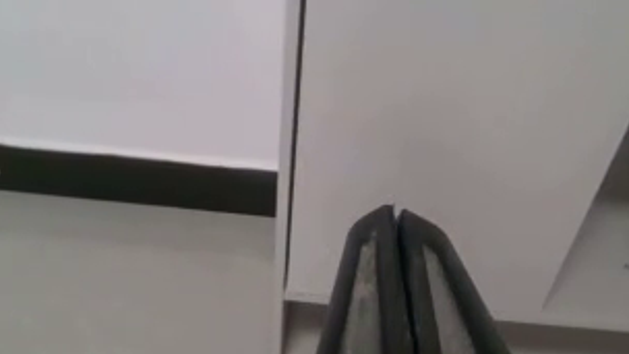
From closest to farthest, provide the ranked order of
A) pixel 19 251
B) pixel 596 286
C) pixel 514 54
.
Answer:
pixel 514 54, pixel 596 286, pixel 19 251

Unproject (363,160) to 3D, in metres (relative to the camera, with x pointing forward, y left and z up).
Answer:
(0.417, -0.029, 0.010)

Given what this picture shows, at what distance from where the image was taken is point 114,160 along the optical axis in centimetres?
67.3

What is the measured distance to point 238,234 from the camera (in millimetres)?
685

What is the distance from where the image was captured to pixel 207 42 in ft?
1.988

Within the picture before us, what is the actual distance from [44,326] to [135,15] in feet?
0.916

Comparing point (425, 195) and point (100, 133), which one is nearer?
point (425, 195)

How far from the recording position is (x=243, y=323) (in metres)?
0.605

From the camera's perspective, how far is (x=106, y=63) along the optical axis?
622 millimetres

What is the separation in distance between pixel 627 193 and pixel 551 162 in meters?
0.239

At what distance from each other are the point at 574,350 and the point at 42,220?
0.531 metres

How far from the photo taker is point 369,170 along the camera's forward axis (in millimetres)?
422

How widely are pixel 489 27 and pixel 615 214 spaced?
30.1 cm

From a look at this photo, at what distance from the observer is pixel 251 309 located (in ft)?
2.025

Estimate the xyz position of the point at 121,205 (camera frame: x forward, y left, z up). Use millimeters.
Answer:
(701, 200, -30)

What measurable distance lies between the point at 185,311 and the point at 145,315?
3.5 centimetres

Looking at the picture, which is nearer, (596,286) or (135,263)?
(596,286)

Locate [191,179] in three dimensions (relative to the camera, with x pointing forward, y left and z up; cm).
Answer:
(68.1, 12.4, -0.3)

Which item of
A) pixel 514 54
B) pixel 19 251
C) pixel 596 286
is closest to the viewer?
pixel 514 54

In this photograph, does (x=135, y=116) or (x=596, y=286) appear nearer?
(x=596, y=286)

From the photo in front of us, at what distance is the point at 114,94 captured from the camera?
0.638 m

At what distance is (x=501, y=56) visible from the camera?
0.373 metres
